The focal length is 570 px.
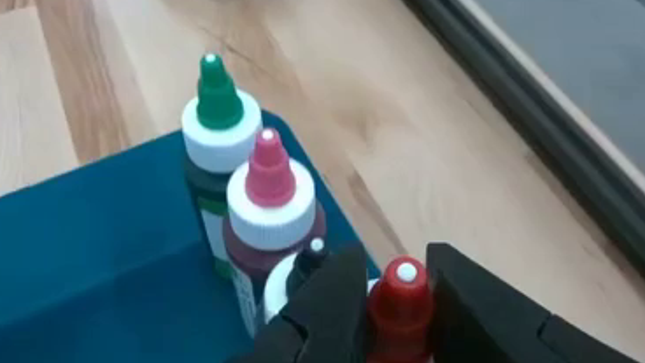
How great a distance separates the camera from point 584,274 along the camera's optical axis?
26.6 centimetres

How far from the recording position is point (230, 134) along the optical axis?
18.7 centimetres

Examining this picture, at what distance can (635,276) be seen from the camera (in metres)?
0.265

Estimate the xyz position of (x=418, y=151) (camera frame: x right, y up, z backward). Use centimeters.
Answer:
(5.2, 1.6, -30.9)

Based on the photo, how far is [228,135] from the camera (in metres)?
0.187

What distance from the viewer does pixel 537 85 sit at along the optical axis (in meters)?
0.317

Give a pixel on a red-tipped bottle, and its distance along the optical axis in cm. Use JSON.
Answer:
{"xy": [400, 307], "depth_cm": 9.2}

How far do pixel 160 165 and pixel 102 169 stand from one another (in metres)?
0.022

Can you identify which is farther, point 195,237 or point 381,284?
point 195,237

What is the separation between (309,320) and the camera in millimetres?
74

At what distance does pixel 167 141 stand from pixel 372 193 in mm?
112

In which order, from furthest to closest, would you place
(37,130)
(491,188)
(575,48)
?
(575,48), (37,130), (491,188)

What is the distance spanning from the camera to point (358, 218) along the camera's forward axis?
283mm

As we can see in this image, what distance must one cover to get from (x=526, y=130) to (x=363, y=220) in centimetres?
10.9

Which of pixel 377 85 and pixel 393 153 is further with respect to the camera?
pixel 377 85

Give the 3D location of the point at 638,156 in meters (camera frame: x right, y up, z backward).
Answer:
(0.812, 0.063, -1.426)

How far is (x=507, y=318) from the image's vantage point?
7.3 centimetres

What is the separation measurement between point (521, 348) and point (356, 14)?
13.27 inches
